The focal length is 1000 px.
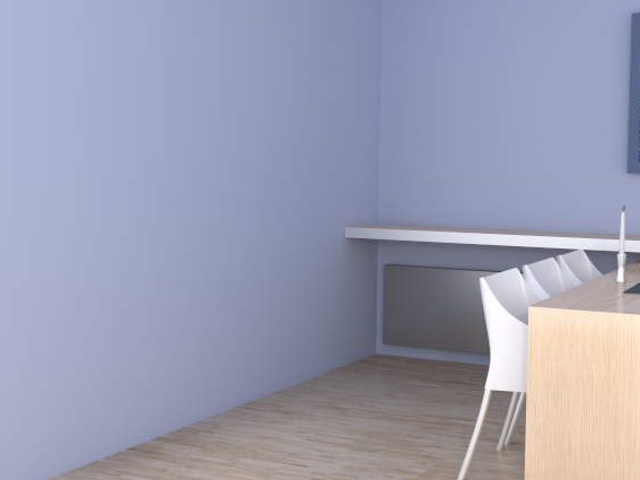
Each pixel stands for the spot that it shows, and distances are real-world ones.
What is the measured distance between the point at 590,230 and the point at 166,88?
2.68 m

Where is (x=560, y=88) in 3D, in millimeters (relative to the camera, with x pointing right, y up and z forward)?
(1414, 891, 5786)

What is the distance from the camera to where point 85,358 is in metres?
4.07

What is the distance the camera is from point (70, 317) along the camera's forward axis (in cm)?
399

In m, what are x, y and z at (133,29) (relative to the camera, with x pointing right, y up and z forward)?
(-0.77, 0.87, 4.22)

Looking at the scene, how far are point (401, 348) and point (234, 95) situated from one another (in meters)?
2.24

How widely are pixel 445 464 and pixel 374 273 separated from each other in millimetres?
2420

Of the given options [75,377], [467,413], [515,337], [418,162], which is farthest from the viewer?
[418,162]

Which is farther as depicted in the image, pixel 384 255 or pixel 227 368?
pixel 384 255

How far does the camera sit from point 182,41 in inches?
178

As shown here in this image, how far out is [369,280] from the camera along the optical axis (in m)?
6.33

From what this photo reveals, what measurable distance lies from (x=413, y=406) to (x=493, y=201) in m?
1.55

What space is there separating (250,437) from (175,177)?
120 cm

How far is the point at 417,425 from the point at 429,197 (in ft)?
6.30

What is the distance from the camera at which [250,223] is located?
508cm

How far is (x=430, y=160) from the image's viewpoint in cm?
621

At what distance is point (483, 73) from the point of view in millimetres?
6007

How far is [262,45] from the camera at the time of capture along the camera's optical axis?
5.10 meters

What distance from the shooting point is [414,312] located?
6237 mm

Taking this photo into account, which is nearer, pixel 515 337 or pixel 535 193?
pixel 515 337

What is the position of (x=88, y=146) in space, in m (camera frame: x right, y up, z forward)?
(-0.91, 0.37, 4.02)

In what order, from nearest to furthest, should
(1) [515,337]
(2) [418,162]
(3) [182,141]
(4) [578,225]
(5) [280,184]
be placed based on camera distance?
1. (1) [515,337]
2. (3) [182,141]
3. (5) [280,184]
4. (4) [578,225]
5. (2) [418,162]

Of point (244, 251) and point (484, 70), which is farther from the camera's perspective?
point (484, 70)
